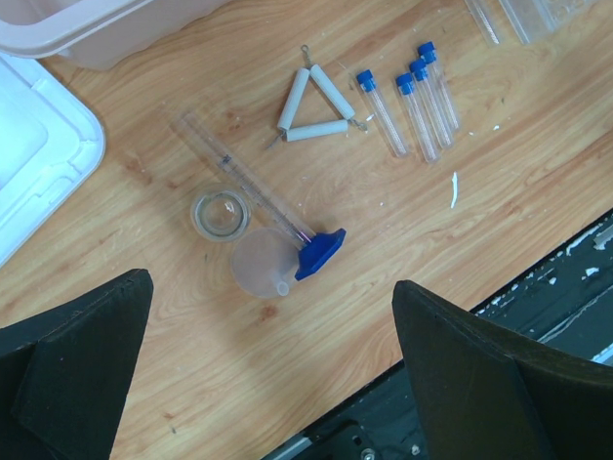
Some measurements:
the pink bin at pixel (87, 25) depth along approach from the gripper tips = 12.8 cm
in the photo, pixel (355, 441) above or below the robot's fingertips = below
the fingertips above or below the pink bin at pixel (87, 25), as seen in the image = below
